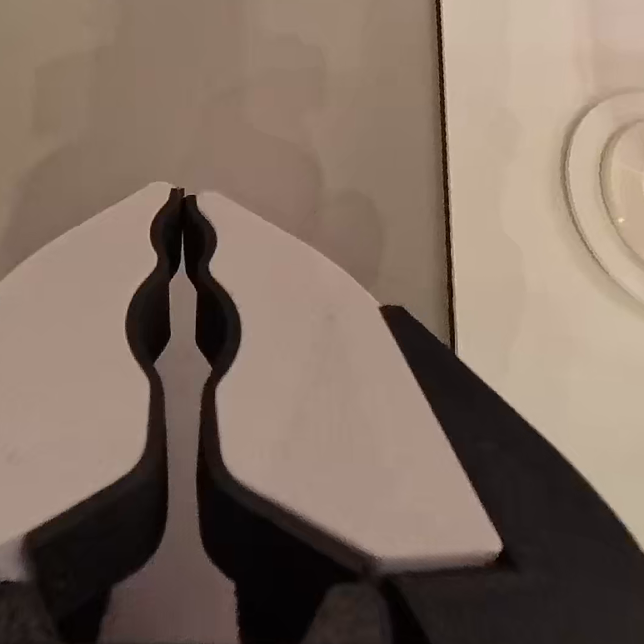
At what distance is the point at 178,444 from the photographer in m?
0.18

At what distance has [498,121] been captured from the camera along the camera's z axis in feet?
0.81

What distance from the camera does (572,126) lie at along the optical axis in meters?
0.26

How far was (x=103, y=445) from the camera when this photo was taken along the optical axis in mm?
74
